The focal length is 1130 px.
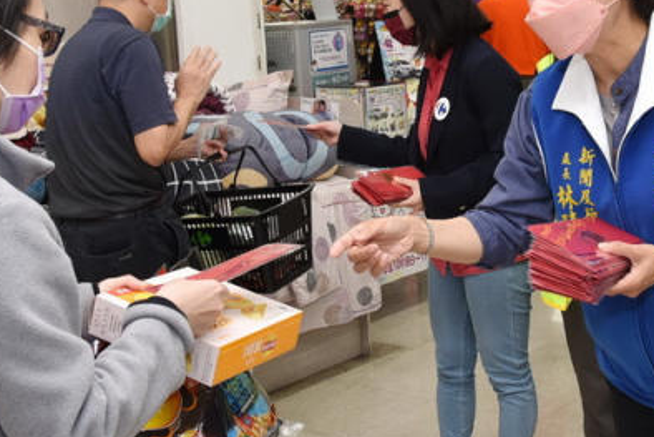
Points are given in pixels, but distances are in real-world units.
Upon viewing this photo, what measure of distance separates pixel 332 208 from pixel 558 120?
2879 mm

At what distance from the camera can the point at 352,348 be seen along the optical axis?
17.1ft

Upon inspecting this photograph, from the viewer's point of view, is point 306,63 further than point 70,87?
Yes

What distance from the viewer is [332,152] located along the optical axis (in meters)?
4.73

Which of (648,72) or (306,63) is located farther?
(306,63)

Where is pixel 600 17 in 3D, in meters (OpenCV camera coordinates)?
(0.48, -0.35, 1.95)

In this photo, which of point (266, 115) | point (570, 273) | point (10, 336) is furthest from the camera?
point (266, 115)

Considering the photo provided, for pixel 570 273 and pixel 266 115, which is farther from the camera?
pixel 266 115

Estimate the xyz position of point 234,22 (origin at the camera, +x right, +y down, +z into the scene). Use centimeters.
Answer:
(-41, -89, 528)

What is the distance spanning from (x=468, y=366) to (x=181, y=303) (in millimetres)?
2017

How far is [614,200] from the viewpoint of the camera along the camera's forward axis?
1.95 meters

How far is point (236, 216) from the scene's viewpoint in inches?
114

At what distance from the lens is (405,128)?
633 cm

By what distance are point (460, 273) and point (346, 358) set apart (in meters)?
2.01

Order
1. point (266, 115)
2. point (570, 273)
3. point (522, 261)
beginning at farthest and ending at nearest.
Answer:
1. point (266, 115)
2. point (522, 261)
3. point (570, 273)

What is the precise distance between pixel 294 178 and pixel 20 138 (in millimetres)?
1023

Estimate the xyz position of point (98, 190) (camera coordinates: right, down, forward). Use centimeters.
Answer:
(-64, -8, 336)

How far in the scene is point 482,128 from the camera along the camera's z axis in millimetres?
3148

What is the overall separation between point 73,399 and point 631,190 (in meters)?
1.01

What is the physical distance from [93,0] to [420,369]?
2170 millimetres

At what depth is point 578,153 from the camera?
1.99m

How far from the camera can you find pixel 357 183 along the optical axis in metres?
2.70

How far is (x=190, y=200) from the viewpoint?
3.63m
